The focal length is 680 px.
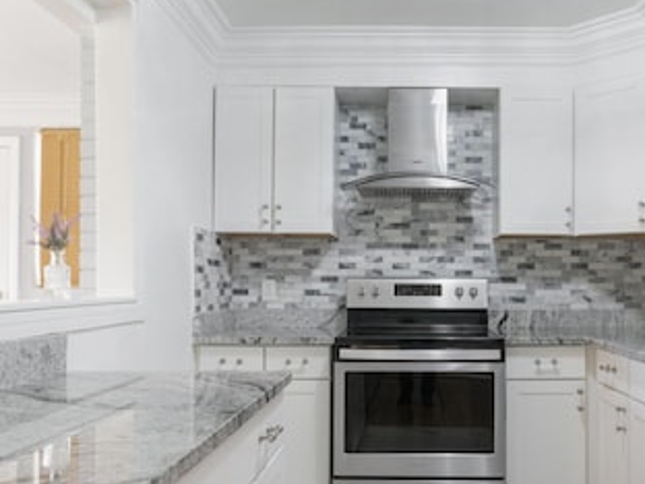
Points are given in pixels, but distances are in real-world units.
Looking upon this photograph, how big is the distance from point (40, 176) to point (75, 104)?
62 cm

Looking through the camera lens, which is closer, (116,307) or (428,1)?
(116,307)

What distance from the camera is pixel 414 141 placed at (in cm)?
336

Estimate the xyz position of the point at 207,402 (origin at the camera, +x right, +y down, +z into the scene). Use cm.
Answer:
(-23, 33, 139)

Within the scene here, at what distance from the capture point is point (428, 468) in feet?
9.45

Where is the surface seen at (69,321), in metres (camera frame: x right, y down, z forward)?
(-0.71, 0.23, 2.03)

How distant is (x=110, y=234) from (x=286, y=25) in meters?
1.52

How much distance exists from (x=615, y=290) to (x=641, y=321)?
0.22m

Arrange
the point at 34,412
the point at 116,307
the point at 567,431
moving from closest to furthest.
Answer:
the point at 34,412 → the point at 116,307 → the point at 567,431

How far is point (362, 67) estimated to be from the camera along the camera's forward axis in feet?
11.4

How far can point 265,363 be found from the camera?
3142 millimetres

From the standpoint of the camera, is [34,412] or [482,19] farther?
[482,19]

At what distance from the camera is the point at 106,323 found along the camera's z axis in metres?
2.27

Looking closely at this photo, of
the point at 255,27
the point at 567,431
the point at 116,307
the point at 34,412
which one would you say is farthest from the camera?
the point at 255,27

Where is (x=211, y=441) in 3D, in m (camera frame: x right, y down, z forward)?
(-0.17, 0.32, 1.08)

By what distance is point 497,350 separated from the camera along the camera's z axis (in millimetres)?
2882

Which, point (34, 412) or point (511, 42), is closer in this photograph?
point (34, 412)

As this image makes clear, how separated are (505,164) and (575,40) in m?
0.68

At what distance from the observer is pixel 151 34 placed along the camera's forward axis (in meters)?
2.73

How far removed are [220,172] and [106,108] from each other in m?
1.02

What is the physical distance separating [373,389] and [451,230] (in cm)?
109

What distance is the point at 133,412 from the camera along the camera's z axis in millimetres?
1302

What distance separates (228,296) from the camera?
370cm
